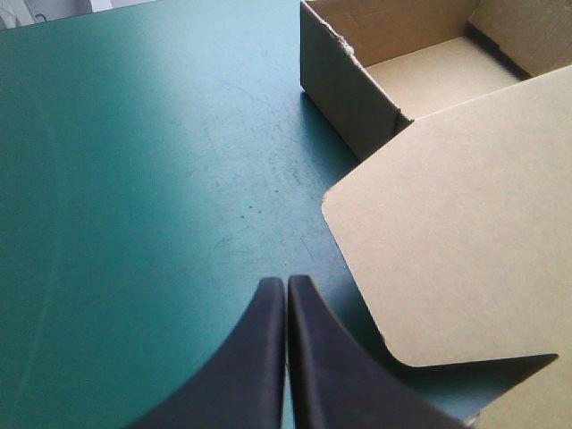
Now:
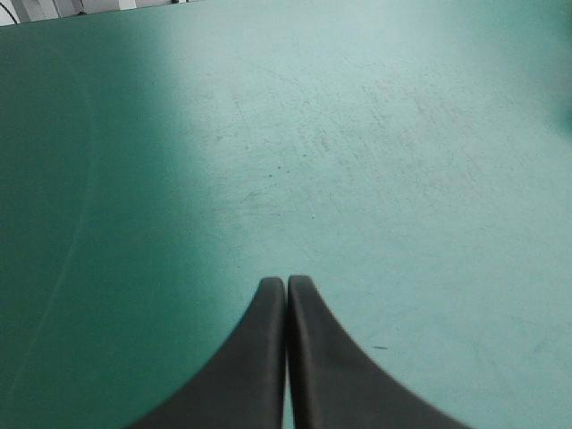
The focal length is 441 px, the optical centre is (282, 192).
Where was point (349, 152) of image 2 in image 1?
[320, 185]
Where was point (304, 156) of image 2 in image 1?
[275, 192]
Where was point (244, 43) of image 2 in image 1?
[211, 54]
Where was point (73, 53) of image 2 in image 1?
[32, 72]
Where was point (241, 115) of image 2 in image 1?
[211, 145]
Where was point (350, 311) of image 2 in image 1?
hidden
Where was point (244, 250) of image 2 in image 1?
[217, 306]
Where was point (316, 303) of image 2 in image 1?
on the gripper
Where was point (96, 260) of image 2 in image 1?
[69, 325]
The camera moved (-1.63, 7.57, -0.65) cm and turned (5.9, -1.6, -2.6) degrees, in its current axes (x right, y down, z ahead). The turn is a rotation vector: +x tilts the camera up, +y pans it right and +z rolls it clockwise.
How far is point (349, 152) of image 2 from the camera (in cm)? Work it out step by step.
In image 1: (320, 185)
Lens distortion: small
Without the rotation = (320, 185) rotated by (-5.9, 1.6, 2.6) degrees = (332, 233)
Shift in y = 233 - 152 = 81 px
Pixels from centre = 233 - 192 = 41 px
Depth = (focal length × move down - pixels from centre × move ahead) / shift = (441 × 7.57 - 41 × (-0.65)) / 81 = (3338.37 - (-26.65)) / 81 = 3365.02 / 81 = 41.5 cm
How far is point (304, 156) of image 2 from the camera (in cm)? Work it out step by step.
In image 1: (275, 192)
Lens distortion: small
Without the rotation = (275, 192) rotated by (-5.9, 1.6, 2.6) degrees = (286, 238)
Shift in y = 238 - 156 = 82 px
Pixels from centre = 238 - 192 = 46 px
Depth = (focal length × move down - pixels from centre × move ahead) / shift = (441 × 7.57 - 46 × (-0.65)) / 82 = (3338.37 - (-29.9)) / 82 = 3368.27 / 82 = 41.1 cm
